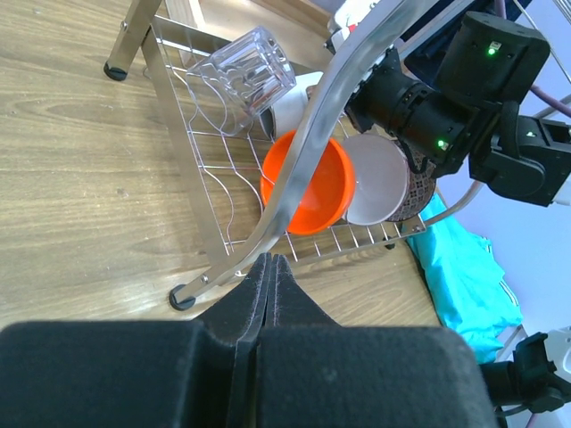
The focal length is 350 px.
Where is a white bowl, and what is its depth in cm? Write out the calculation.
Location: (379, 162)
Edges: (375, 135), (377, 223)
Size in pixels = sqrt((377 - 375)**2 + (223 - 135)**2) = 88 px
Real size ~ 10.3 cm
Distance from the camera = focal length * real size / size in pixels = 350 * 10.3 / 88 = 41.0 cm
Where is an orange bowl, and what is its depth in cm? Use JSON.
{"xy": [327, 196], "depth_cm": 36.6}
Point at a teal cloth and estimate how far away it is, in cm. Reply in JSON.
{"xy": [476, 305], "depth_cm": 63.4}
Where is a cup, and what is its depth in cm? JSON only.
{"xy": [248, 73], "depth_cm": 35.7}
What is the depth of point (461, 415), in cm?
2.9
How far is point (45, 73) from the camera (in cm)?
33.3
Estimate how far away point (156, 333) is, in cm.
3.3
